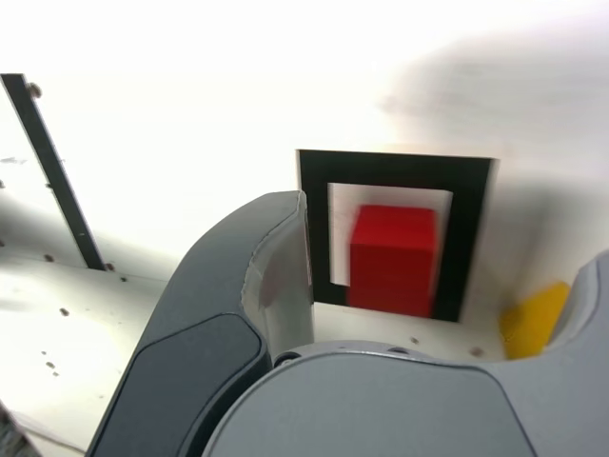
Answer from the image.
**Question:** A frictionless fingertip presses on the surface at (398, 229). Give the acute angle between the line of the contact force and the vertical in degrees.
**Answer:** 89

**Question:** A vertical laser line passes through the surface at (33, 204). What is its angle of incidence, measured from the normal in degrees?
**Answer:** 0

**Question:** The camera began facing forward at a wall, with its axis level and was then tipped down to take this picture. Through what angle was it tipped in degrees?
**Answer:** 55

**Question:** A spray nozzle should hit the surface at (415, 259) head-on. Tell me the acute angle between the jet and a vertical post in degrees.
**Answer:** 3

